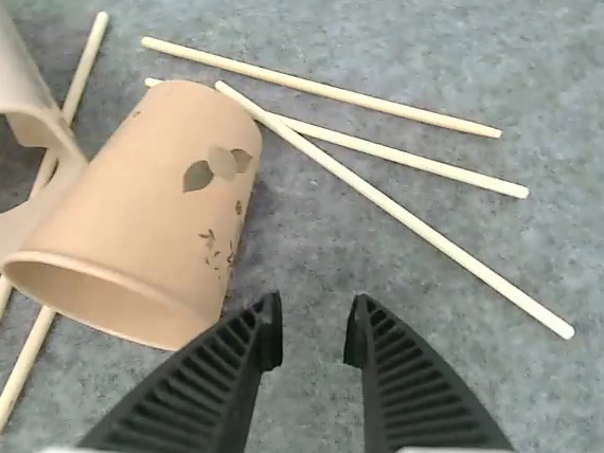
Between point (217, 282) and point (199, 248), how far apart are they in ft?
0.046

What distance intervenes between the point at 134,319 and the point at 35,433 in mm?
55

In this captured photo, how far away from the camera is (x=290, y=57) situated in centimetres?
25.6

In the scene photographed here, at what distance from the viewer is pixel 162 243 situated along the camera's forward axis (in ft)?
0.493

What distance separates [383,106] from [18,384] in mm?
200

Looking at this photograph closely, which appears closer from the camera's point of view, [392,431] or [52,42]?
[392,431]

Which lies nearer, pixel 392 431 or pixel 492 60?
pixel 392 431

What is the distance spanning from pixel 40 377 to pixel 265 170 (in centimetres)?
12.8

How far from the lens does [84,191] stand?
15.6cm

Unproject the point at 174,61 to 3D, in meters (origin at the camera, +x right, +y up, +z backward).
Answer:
(-0.068, 0.087, -0.257)

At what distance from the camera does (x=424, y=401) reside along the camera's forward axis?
9.3 centimetres

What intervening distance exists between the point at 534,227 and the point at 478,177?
0.032 metres

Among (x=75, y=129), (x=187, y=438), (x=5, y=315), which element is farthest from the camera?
(x=75, y=129)

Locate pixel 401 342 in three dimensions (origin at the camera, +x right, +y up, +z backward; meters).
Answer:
(0.023, -0.027, -0.111)

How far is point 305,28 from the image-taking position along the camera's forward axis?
0.865ft

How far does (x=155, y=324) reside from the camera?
0.193 metres

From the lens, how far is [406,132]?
0.234 metres

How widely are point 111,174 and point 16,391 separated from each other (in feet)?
0.328

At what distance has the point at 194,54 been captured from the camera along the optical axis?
0.254 meters

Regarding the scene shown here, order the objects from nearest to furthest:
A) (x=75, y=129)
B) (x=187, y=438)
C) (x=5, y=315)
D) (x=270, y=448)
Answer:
(x=187, y=438) → (x=270, y=448) → (x=5, y=315) → (x=75, y=129)

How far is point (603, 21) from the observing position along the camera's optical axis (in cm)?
25.6

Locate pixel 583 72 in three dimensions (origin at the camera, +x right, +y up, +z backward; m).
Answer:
(0.141, 0.078, -0.242)
